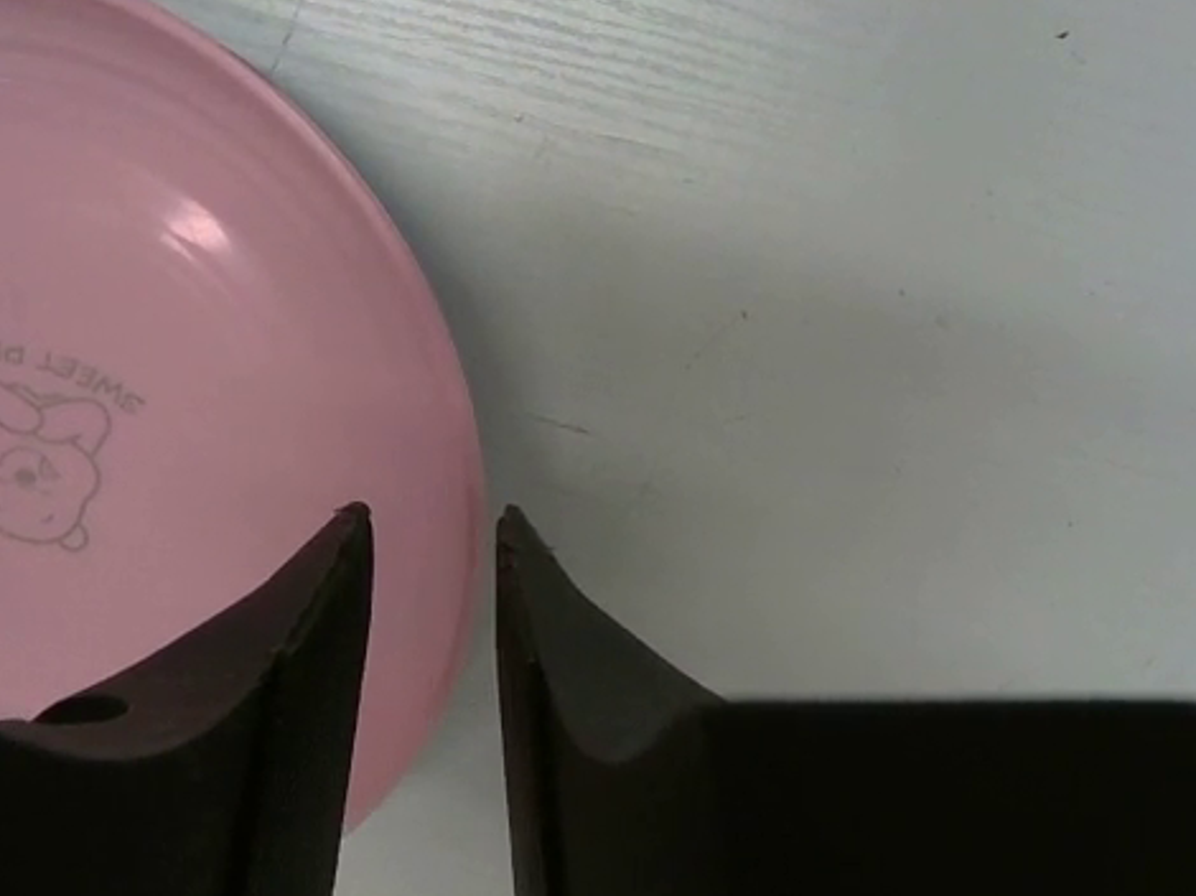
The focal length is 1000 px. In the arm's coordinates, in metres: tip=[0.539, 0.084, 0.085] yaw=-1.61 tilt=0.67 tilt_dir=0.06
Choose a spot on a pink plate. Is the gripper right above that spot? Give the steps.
Pink plate: at (47, 329)
Where the gripper would land: (459, 458)
Error right in the picture: about -0.087 m
Error up in the picture: about 0.022 m
Picture right, in the arm's axes = (cos(yaw), sin(yaw)) = (cos(-1.61), sin(-1.61)) = (-0.039, -0.999)
Picture up, in the arm's axes = (-sin(yaw), cos(yaw)) = (0.999, -0.039)
Move = error right * picture right + error up * picture up = -0.087 * (-0.039, -0.999) + 0.022 * (0.999, -0.039) = (0.025, 0.086) m
New position = tip + move = (0.539, 0.084) + (0.025, 0.086) = (0.564, 0.170) m
Length of the move = sqrt(0.025^2 + 0.086^2) = 0.090 m
Lined up (within 0.02 m)? 0.090 >= 0.02, so no
